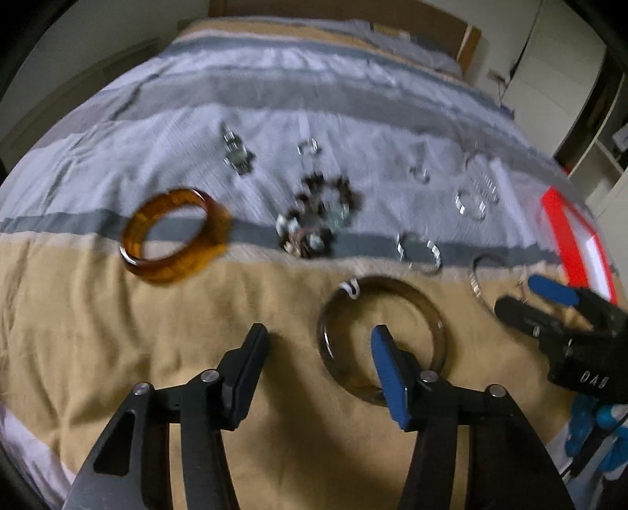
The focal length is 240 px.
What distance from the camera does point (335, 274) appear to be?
14.5cm

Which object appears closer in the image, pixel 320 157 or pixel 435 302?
pixel 435 302

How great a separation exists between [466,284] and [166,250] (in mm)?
210

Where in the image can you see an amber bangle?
[177,271]

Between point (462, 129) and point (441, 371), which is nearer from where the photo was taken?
point (441, 371)

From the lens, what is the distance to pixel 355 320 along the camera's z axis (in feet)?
0.427

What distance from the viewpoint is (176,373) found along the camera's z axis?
10.1cm

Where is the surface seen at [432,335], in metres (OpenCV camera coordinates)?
(0.069, 0.041, 0.130)

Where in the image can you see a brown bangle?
[393, 283]

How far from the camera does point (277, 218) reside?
0.161 meters

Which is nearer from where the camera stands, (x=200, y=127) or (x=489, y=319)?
(x=489, y=319)

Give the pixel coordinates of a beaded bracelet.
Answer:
(318, 220)

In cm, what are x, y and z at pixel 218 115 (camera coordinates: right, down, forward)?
(-11.6, -17.6, 22.3)

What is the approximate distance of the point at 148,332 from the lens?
0.355 feet

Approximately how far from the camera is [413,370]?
79mm

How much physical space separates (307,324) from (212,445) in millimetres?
82

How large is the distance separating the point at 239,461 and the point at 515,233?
0.315 meters

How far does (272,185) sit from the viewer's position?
0.176m

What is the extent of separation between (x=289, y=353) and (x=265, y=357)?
13 millimetres

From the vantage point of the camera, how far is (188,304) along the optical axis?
0.391 ft
